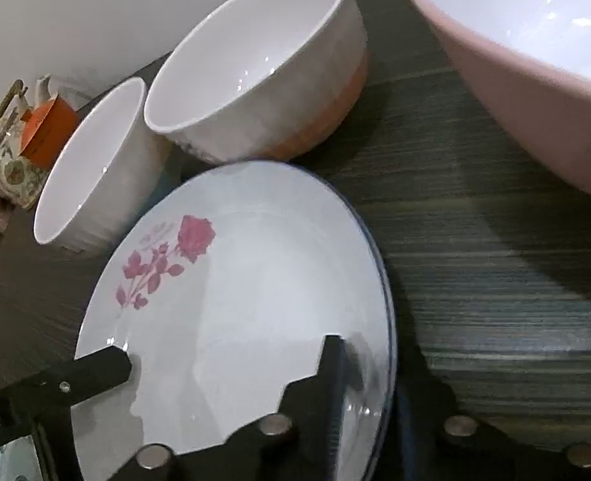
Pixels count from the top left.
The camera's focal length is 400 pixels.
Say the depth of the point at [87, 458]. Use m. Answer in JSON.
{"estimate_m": 0.16}
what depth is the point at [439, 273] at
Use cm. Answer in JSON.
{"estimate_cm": 13}
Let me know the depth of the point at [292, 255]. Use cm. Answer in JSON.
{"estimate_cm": 16}
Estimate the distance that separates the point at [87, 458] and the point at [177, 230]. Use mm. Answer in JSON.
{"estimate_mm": 128}
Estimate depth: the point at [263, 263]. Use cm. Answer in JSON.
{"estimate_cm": 17}
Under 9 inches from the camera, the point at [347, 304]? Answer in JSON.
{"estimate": true}
